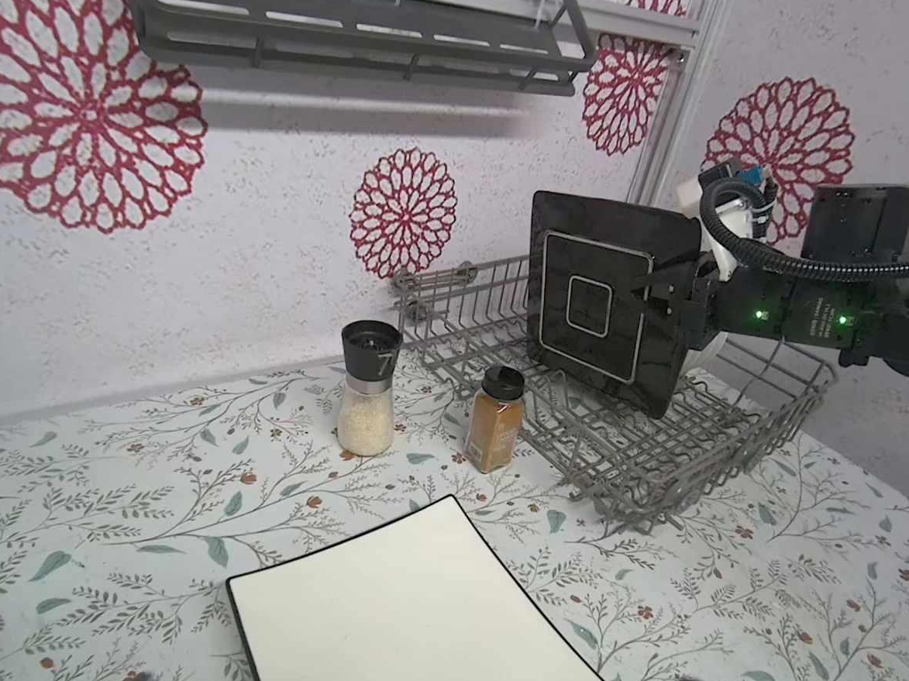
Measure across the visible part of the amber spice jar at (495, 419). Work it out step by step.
Physical size ≈ 11.3 cm
Endpoints: (485, 472), (506, 366)
Size in pixels = √((506 − 485)² + (472 − 366)²) = 108 px
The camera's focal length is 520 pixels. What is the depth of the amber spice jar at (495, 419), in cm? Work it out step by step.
Distance = focal length × physical size ÷ size in pixels = 520 × 11.3 ÷ 108 = 54.4 cm
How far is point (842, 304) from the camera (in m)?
0.413
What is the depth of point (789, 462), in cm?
67.1
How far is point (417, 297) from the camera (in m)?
0.790
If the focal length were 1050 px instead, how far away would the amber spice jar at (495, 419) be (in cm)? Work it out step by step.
Distance = focal length × physical size ÷ size in pixels = 1050 × 11.3 ÷ 108 = 109.9 cm
